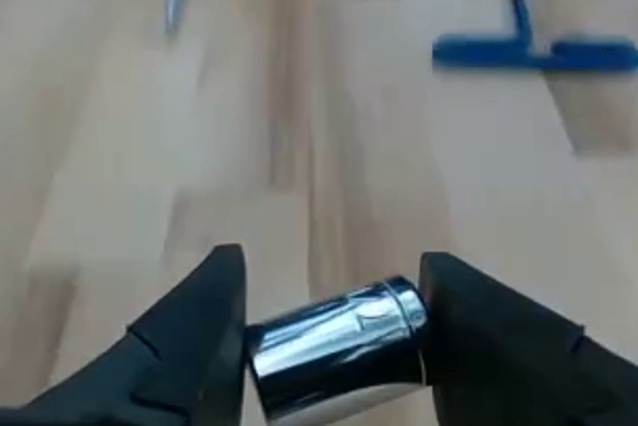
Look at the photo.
Compared to the small chrome socket @ (341, 353), which way vertically is the blue T-handle key @ (523, 51) in the image, down or up?

up

Compared to the blue T-handle key @ (523, 51), is the small chrome socket @ (341, 353) more to the left or to the right in this photo?

left

Suppose the small chrome socket @ (341, 353) doesn't move. Would the blue T-handle key @ (523, 51) have to travel farther from the camera or closer to the camera to reach it?

closer

Is a gripper opening of 2.7 centimeters too small to fit around the small chrome socket @ (341, 353)?

No

